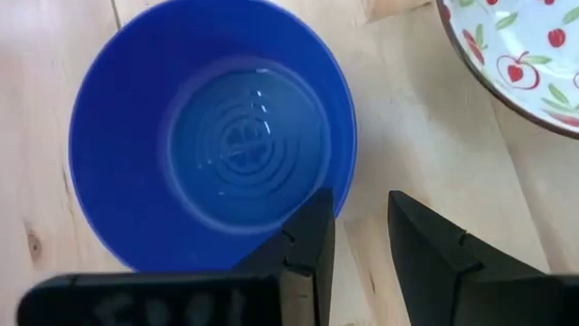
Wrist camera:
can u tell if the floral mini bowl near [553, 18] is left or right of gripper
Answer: Right.
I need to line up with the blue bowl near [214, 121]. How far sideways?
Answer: 7.5cm to the left.
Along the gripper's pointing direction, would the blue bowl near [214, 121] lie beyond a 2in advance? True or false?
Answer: True.
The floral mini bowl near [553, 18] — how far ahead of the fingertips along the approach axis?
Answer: 7.3cm.
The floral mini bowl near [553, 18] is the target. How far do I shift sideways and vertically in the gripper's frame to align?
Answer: 9.4cm to the right; 5.8cm up.
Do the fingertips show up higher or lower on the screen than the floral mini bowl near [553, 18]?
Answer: Lower.
